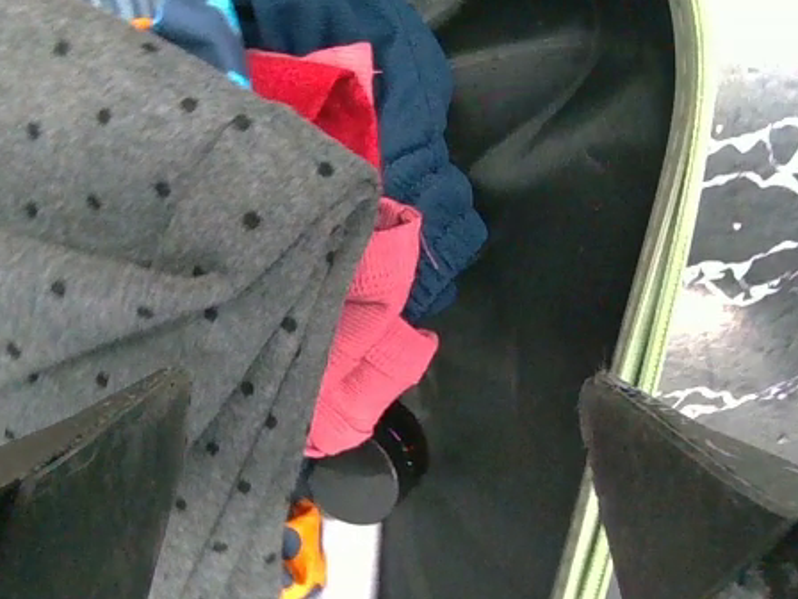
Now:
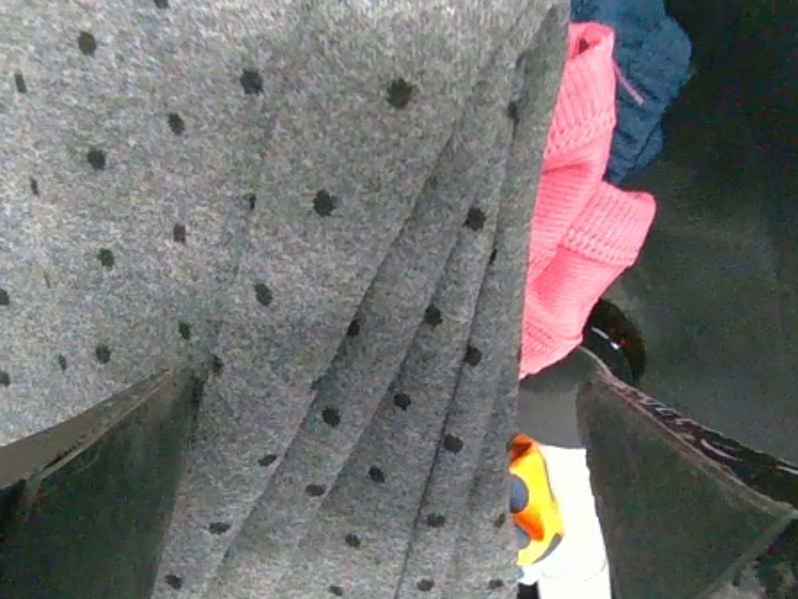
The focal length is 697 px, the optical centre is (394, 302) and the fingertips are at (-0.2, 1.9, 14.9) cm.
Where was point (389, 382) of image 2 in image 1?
[203, 429]
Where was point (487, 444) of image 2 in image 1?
[270, 493]
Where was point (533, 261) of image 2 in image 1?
[339, 365]
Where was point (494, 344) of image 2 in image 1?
[287, 416]
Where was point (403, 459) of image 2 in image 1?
[204, 493]
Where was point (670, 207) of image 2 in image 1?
[455, 346]
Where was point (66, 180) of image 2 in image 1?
[7, 220]
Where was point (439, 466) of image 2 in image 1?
[230, 503]
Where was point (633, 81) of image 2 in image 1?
[435, 251]
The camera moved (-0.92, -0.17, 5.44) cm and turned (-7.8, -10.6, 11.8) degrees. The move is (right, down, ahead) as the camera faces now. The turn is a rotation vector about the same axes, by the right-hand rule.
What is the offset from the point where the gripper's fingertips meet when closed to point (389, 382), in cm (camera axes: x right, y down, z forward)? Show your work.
Match in image 1: (203, 429)
Lens distortion: small
With the camera's turn undone = (203, 429) rotated by (7.8, 10.6, -11.8) degrees = (357, 352)
Disparity in x = 357 - 389 = -32 px
Pixels from centre = 357 - 394 = -37 px
Depth = (focal length * move right - pixels from centre * move ahead) / disparity = (697 * (-0.92) - (-37) * 5.44) / (-32) = (-641.24 - (-201.28)) / (-32) = -439.96 / (-32) = 13.7 cm
Right of the camera = (x - centre x) * depth / focal length = (389 - 394) * 13.7 / 697 = -0.1 cm
Down from the camera = (y - centre y) * depth / focal length = (382 - 302) * 13.7 / 697 = 1.6 cm
Offset = (right, down, depth) - fingertips = (-0.1, 1.6, 13.7) - (-0.2, 1.9, 14.9) = (0.1, -0.3, -1.2) cm
Would closing now pinch that exact spot? maybe
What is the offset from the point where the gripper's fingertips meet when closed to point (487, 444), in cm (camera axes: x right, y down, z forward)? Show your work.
Match in image 1: (270, 493)
Lens distortion: small
With the camera's turn undone = (270, 493) rotated by (7.8, 10.6, -11.8) degrees = (432, 400)
Disparity in x = 432 - 487 = -55 px
Pixels from centre = 432 - 394 = 38 px
Depth = (focal length * move right - pixels from centre * move ahead) / disparity = (697 * (-0.92) - 38 * 5.44) / (-55) = (-641.24 - 206.72) / (-55) = -847.96 / (-55) = 15.4 cm
Right of the camera = (x - centre x) * depth / focal length = (487 - 394) * 15.4 / 697 = 2.1 cm
Down from the camera = (y - centre y) * depth / focal length = (444 - 302) * 15.4 / 697 = 3.1 cm
Offset = (right, down, depth) - fingertips = (2.1, 3.1, 15.4) - (-0.2, 1.9, 14.9) = (2.3, 1.2, 0.5) cm
Would closing now pinch that exact spot? maybe
